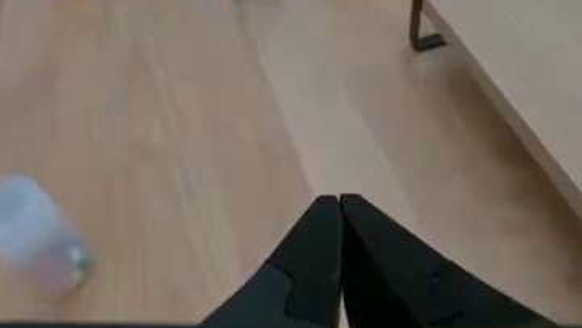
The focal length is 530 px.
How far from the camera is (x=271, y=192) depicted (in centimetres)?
28.9

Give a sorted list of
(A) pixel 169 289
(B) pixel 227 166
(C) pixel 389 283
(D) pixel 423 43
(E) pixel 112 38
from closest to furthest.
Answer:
(C) pixel 389 283 < (A) pixel 169 289 < (B) pixel 227 166 < (D) pixel 423 43 < (E) pixel 112 38

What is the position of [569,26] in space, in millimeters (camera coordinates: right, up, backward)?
(150, 74, -278)

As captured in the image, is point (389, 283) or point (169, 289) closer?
point (389, 283)

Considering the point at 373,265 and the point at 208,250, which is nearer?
the point at 373,265

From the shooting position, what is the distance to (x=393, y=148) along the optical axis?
0.30m

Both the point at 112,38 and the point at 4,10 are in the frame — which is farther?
the point at 4,10

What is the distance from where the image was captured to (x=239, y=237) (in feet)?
0.90

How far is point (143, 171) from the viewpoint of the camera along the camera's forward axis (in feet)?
1.00

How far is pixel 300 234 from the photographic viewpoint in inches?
3.37

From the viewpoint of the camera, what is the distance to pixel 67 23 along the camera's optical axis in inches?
15.74

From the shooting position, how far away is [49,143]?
12.84 inches

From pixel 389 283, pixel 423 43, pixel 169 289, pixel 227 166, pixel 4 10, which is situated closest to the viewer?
pixel 389 283

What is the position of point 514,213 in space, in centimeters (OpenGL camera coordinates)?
(11.3, -2.5, -26.7)

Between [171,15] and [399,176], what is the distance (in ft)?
0.72

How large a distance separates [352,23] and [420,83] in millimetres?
73

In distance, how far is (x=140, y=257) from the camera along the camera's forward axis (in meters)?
0.27

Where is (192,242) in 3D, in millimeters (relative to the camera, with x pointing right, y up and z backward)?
(-52, -40, -276)

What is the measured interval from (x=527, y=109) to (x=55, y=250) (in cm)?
23.0

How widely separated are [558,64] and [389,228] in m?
0.22

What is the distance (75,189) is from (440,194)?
0.20m

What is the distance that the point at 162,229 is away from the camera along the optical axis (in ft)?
0.93

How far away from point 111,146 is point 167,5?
0.456 feet
